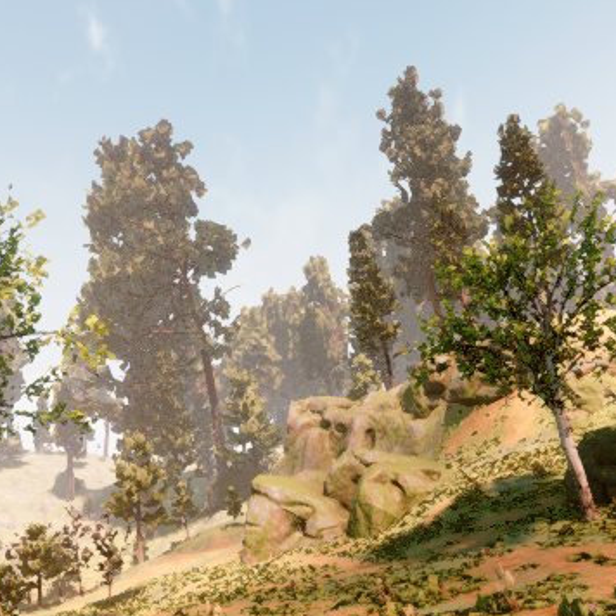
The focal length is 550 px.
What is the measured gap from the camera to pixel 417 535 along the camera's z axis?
23.1m

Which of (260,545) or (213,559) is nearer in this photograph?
(260,545)

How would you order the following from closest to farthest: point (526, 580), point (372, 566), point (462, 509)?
point (526, 580), point (372, 566), point (462, 509)

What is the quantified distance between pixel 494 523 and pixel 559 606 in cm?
1014

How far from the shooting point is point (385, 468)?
29.8m

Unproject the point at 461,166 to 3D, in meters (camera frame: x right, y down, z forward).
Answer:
(18.43, -16.25, 70.31)

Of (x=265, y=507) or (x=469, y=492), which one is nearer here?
(x=469, y=492)

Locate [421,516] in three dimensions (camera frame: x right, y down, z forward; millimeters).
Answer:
(5571, 10386, 26124)

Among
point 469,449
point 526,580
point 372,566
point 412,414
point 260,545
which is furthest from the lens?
point 412,414

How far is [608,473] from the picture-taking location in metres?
17.7

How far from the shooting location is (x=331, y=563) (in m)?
23.6

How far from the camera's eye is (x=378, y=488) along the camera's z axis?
28.8 metres

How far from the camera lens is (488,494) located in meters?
23.6

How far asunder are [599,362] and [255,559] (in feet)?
75.2

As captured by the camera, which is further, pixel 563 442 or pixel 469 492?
pixel 469 492

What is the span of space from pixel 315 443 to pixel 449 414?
12094 mm

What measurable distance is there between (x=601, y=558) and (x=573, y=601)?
169 inches

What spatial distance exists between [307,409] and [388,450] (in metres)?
13.6

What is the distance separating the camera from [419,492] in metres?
28.8

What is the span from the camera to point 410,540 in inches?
905

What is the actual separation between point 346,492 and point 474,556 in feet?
53.7

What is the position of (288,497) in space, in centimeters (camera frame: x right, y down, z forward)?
(-120, 1163, 3213)

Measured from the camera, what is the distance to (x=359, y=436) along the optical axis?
1675 inches
